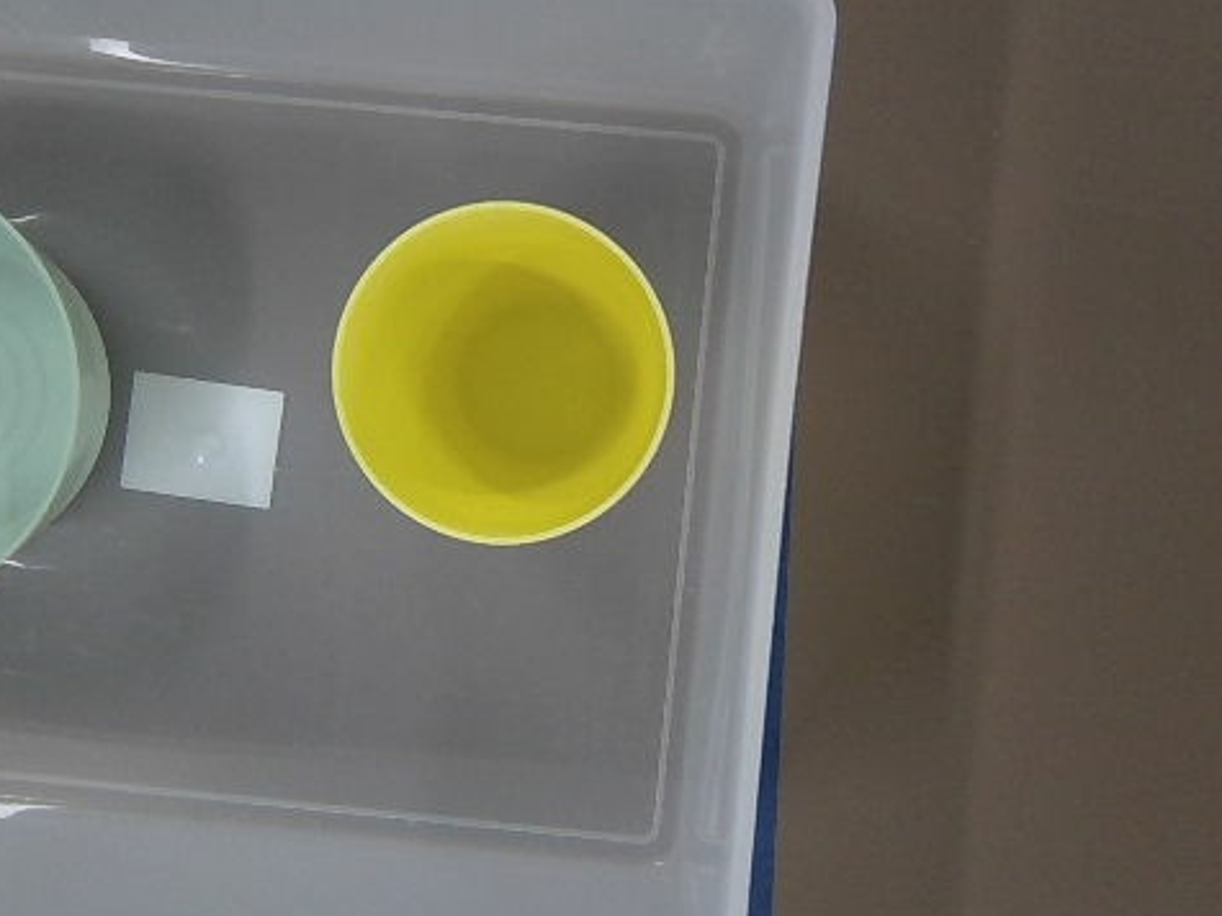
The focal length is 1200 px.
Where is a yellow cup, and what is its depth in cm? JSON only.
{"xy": [505, 346], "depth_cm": 34.6}
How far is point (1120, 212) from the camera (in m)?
0.35
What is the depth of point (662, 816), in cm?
35.1
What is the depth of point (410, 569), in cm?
35.2
